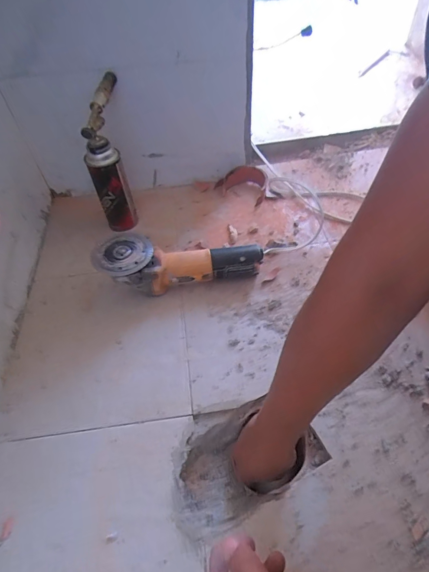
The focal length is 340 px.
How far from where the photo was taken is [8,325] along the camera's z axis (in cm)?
57.9

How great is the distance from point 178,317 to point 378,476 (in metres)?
0.361

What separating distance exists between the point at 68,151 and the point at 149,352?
0.588 m

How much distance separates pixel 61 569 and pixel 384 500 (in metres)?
0.379

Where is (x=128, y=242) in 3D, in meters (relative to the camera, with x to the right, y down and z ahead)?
(-0.147, -0.075, 0.579)

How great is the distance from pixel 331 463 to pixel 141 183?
0.687 m

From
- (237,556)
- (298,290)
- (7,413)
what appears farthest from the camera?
(298,290)

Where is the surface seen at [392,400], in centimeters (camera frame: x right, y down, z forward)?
(24.9, 16.0, 47.5)

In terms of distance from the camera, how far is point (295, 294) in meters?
0.597

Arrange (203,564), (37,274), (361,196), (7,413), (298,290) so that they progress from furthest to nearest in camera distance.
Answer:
(361,196)
(37,274)
(298,290)
(7,413)
(203,564)

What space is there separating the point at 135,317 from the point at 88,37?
50.0 centimetres

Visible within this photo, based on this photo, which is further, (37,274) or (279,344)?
(37,274)

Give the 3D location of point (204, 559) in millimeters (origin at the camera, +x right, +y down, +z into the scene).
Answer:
(-12, 307, 382)

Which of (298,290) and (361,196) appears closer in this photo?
(298,290)

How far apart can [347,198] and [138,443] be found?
2.118 ft

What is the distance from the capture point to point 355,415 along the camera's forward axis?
1.534 ft

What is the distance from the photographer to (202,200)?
78.8cm

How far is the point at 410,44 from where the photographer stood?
1219 mm

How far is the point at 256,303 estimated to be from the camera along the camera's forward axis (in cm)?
59.2

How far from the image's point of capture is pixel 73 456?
0.459m

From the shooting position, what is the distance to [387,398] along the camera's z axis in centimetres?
47.9

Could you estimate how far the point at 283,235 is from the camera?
0.698 m

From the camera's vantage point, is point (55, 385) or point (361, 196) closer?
point (55, 385)
